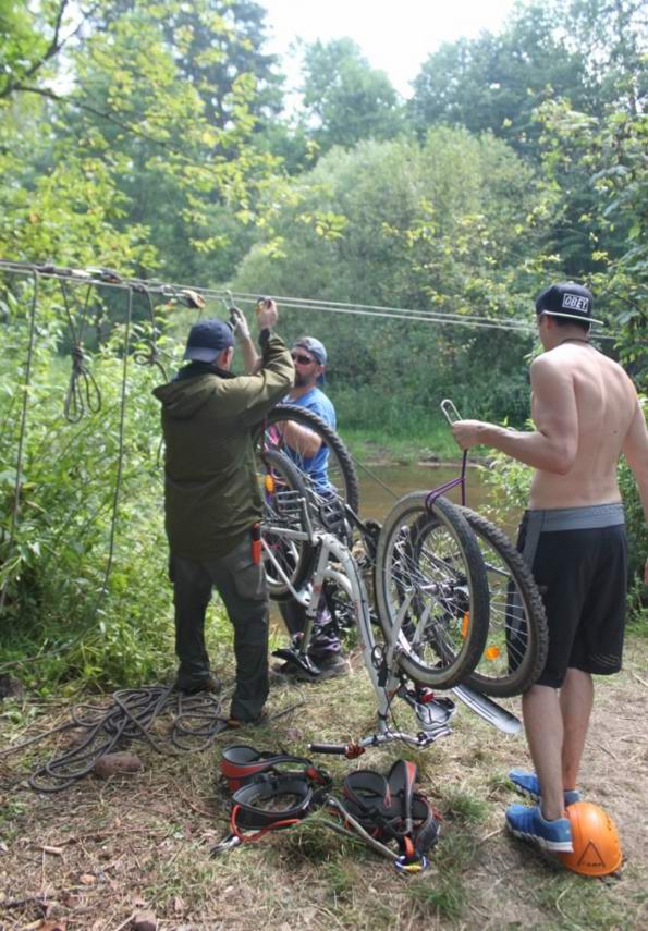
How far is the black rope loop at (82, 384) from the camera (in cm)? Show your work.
Edges: (79, 345), (69, 422)
True size ≈ 35.7 cm
Apparent size = sqrt((79 - 69)^2 + (422 - 345)^2) = 78 px
Focal length ≈ 750 px
Depth = focal length * true size / apparent size = 750 * 35.7 / 78 = 343.3 cm
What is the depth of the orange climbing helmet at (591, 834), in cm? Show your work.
Edges: (591, 802), (591, 877)
True size ≈ 23.5 cm
Apparent size = 877 - 802 = 75 px
Depth = focal length * true size / apparent size = 750 * 23.5 / 75 = 235.0 cm
